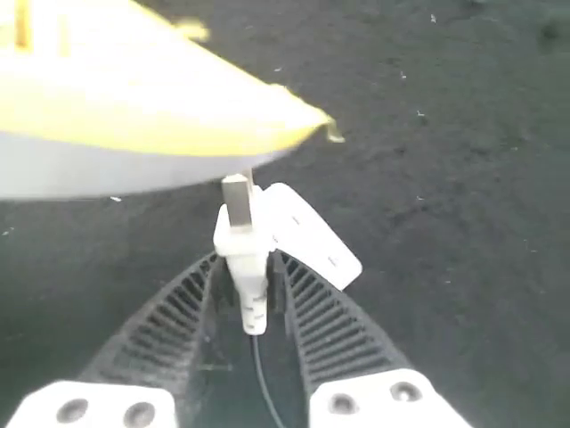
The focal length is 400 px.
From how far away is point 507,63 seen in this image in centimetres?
22.3

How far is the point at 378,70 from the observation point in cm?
21.0

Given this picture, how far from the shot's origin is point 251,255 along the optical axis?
4.62 inches

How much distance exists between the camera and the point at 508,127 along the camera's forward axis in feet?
0.692

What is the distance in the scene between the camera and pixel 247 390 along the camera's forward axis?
0.158 m

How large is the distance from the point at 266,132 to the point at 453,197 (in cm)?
15.4

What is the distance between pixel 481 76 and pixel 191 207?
6.61 inches

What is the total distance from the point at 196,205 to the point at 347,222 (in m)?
0.068

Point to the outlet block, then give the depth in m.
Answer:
(313, 233), 0.177 m

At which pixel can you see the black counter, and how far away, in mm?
(463, 178), 198 mm

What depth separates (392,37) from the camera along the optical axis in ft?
0.716

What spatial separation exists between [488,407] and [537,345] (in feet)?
0.120

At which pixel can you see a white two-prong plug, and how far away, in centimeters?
(238,233), 11.4 centimeters

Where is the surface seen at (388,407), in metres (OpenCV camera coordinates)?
(0.020, 0.036, 0.073)

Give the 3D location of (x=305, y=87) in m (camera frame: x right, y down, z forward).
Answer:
(0.013, -0.060, 0.202)

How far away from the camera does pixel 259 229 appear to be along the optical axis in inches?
4.59

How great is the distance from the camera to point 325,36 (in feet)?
0.698

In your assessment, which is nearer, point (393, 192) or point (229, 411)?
point (229, 411)

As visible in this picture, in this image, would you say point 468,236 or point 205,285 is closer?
point 205,285

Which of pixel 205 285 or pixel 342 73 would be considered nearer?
pixel 205 285
